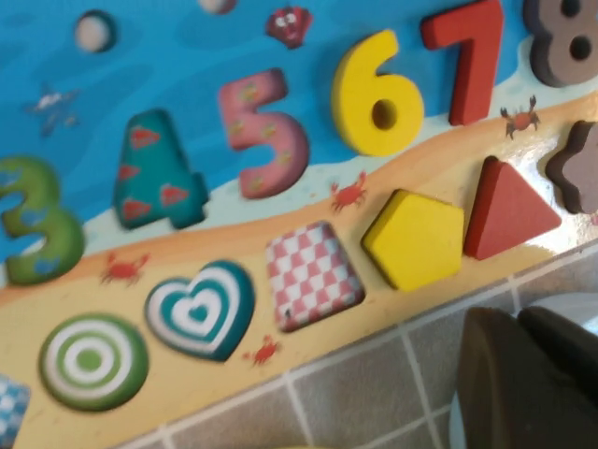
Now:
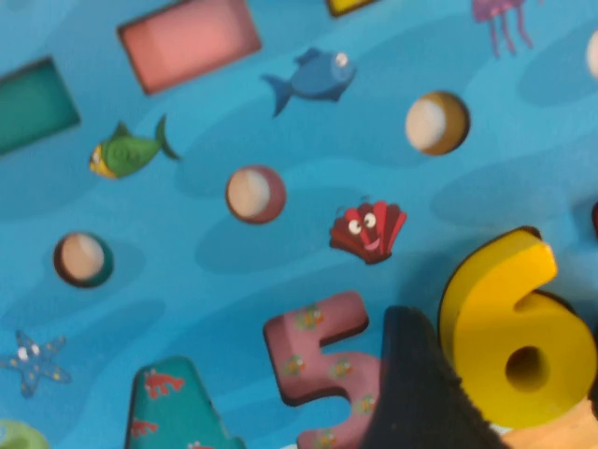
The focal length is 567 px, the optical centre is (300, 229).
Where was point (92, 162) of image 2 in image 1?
out of view
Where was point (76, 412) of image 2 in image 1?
[82, 150]
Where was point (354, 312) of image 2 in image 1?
[279, 84]
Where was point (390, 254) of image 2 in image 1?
[302, 43]
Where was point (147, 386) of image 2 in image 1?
[134, 138]
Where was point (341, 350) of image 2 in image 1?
[270, 111]
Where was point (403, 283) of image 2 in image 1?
[310, 64]
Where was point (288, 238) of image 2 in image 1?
[237, 28]
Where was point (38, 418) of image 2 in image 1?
[53, 154]
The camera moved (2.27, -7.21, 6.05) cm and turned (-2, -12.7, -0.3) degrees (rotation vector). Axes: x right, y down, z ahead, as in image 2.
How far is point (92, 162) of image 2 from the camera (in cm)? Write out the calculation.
Same point in image 1: out of view, so can't triangulate
Depth by eye ≈ 11.6 cm
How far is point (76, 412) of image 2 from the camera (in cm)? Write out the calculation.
Same point in image 1: (82, 150)
Lens distortion: small
Corrected for the turn = (82, 150) rotated by (2, 12.7, 0.3) degrees = (217, 134)
Disparity in y = 134 − 412 = -278 px
Pixels from centre = 134 − 229 = -95 px
Depth = (focal length × move down − pixels from centre × move ahead) / disparity = (567 × (-7.21) − (-95) × 6.05) / (-278) = (-4088.07 − (-574.75)) / (-278) = -3513.32 / (-278) = 12.6 cm
